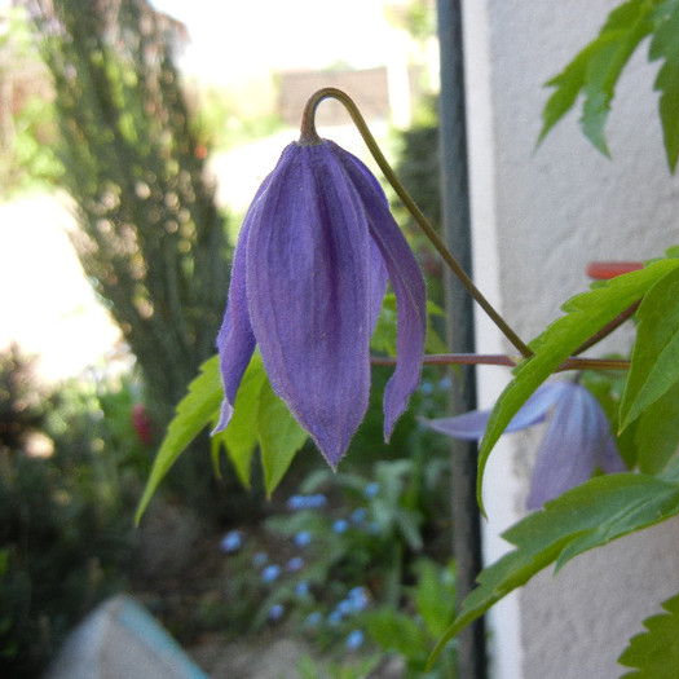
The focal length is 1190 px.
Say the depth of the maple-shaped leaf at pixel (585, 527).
Approx. 7.6in.

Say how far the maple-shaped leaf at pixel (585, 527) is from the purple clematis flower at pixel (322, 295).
Approx. 2.5in.

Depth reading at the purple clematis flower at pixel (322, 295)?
Approx. 6.3in.

